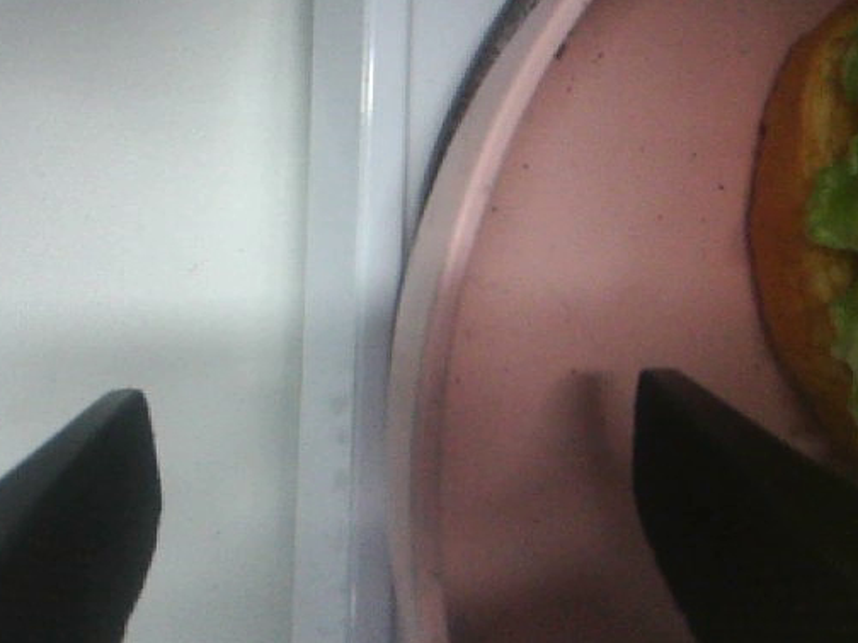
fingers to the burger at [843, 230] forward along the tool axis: 1.5 cm.
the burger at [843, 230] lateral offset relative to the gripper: Right: 6.8 cm.
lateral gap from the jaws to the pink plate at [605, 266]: Right: 3.9 cm.
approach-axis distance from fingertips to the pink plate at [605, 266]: 3.1 cm.
